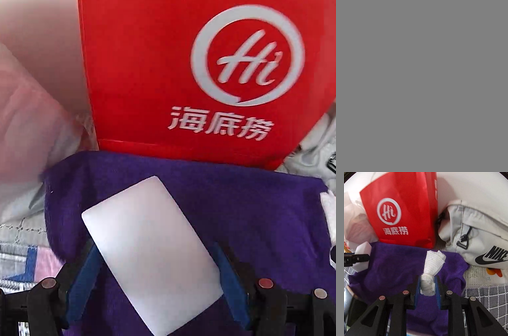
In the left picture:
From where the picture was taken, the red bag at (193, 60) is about 12.0 cm away.
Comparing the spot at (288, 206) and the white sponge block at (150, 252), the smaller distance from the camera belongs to the white sponge block at (150, 252).
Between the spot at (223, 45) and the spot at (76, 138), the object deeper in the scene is the spot at (76, 138).
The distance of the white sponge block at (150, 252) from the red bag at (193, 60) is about 12.0 cm.
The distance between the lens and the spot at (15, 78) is 10.7 cm.
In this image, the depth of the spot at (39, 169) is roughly 14.9 cm.
